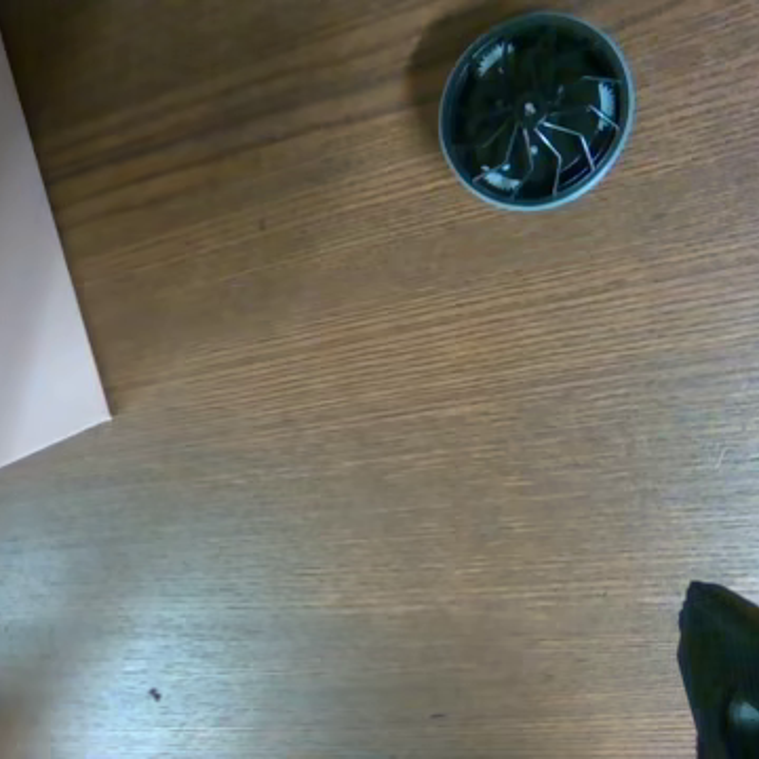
Taken left-right from the claw, the small black wheel at x=538, y=95 is located 6.0 cm to the right.
For the arm to point straight at the small black wheel at x=538, y=95, its up/down shift in the gripper's own frame is 6.4 cm up.
Ignoring sideways offset, the small black wheel at x=538, y=95 is ahead of the fingertips along the tool axis by 13.0 cm.
